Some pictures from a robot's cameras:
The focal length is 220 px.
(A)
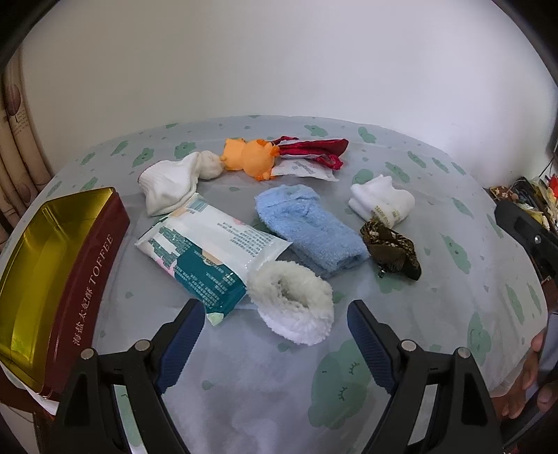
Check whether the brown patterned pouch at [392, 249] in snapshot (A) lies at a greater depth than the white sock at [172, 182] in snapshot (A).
No
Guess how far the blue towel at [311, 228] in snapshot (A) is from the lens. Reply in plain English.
About 7.1 inches from the camera.
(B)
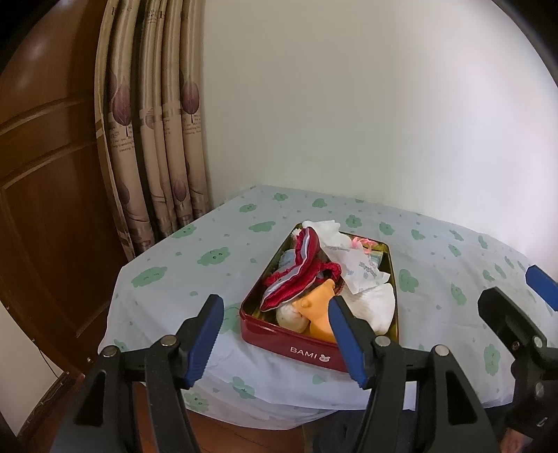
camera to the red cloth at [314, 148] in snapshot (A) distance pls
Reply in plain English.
Maybe 10.8 inches.
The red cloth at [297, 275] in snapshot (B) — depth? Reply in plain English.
Depth: 9.1 inches.
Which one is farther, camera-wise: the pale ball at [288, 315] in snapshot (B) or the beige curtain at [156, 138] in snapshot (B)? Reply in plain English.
The beige curtain, it's more distant.
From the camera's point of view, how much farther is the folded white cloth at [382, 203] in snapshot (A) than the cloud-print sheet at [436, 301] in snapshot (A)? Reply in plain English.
The folded white cloth at [382, 203] in snapshot (A) is 2.8 inches farther back.
